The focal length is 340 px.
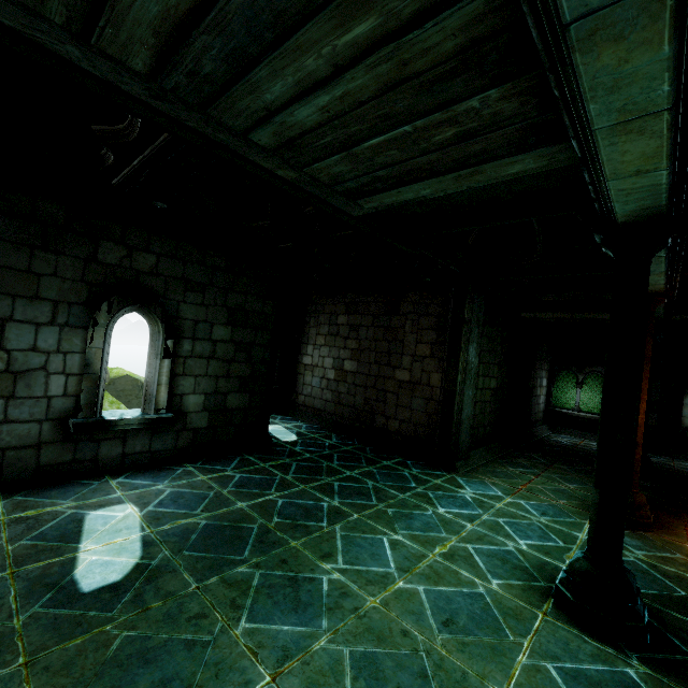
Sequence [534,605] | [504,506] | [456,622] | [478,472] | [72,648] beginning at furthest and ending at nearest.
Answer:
[478,472]
[504,506]
[534,605]
[456,622]
[72,648]

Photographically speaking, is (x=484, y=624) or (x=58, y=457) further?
(x=58, y=457)

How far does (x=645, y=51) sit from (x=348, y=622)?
4453 millimetres

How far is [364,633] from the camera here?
3051 millimetres

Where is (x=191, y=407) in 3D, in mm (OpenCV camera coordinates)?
(-2974, 1251, 6727)

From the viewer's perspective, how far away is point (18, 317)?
4840mm

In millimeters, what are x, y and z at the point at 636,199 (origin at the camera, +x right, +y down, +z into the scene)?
(2541, -1254, 2984)

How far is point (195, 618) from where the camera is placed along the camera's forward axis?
3010 millimetres

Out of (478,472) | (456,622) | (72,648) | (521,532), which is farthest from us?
(478,472)

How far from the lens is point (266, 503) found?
208 inches

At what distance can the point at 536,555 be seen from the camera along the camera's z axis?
4660 mm

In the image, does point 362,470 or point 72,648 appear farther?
point 362,470

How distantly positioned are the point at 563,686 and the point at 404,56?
15.7 feet

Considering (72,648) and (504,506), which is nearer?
(72,648)

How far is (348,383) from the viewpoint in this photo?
10.5 metres

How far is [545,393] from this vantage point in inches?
574

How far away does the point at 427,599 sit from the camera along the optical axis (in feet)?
11.7

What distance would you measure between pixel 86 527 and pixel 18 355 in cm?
264

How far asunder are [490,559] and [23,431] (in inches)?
264

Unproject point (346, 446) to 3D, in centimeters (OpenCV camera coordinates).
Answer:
(7, 264, 885)

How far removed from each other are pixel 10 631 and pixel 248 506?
107 inches

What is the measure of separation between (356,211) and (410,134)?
79.4 inches

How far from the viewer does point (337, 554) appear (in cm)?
418
